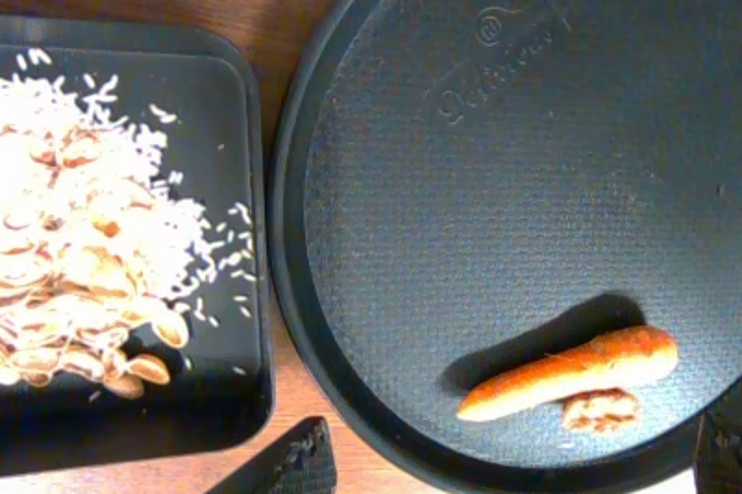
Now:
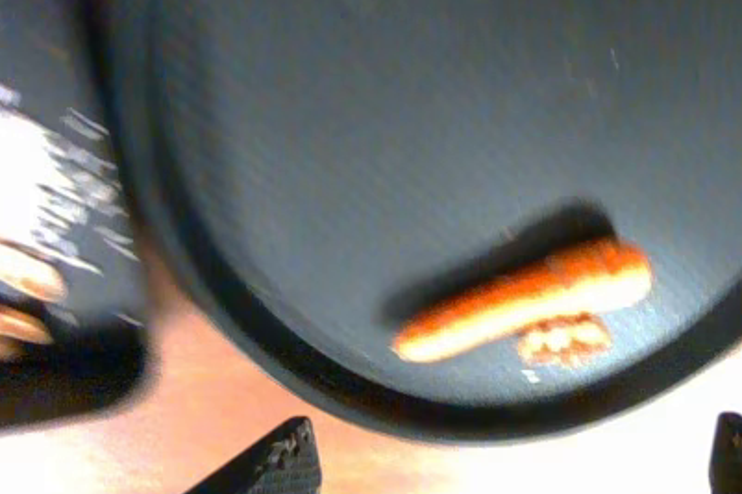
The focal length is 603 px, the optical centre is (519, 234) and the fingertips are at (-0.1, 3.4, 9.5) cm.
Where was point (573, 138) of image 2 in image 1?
[618, 243]
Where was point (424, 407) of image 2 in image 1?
[471, 466]
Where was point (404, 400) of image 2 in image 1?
[456, 458]
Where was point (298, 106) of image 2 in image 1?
[404, 205]
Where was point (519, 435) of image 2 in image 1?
out of view
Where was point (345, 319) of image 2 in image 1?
[416, 383]
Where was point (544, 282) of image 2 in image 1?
[588, 360]
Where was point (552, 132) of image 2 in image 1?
[601, 236]
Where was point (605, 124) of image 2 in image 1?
[644, 232]
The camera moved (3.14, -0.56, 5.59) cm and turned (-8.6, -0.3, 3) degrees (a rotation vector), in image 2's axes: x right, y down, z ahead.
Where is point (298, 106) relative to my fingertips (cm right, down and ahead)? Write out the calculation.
Same point in image 1: (404, 205)
Lens distortion: small
With the camera's turn undone = (404, 205) rotated by (8.6, 0.3, -3) degrees = (401, 119)
Disparity in x = 401 - 298 = 103 px
Pixels from centre = 401 - 519 = -118 px
Depth = (focal length * move right - pixels from centre * move ahead) / disparity = (603 * 3.14 - (-118) * 5.59) / 103 = (1893.42 - (-659.62)) / 103 = 2553.04 / 103 = 24.8 cm
Right of the camera = (x - centre x) * depth / focal length = (298 - 519) * 24.8 / 603 = -9.1 cm
Down from the camera = (y - centre y) * depth / focal length = (106 - 234) * 24.8 / 603 = -5.3 cm
From the fingertips = (right, down, depth) - fingertips = (-9.1, -5.3, 24.8) - (-0.1, 3.4, 9.5) = (-9.0, -8.7, 15.3) cm
Between the fingers? no
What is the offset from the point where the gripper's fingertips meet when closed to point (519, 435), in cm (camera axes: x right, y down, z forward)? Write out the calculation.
Same point in image 1: out of view, so can't triangulate
Depth by eye ~ 32.7 cm
Right of the camera = (x - centre x) * depth / focal length = (519 - 519) * 32.7 / 603 = 0.0 cm
Down from the camera = (y - centre y) * depth / focal length = (435 - 234) * 32.7 / 603 = 10.9 cm
From the fingertips = (right, down, depth) - fingertips = (0.0, 10.9, 32.7) - (-0.1, 3.4, 9.5) = (0.1, 7.5, 23.2) cm
Between the fingers? no
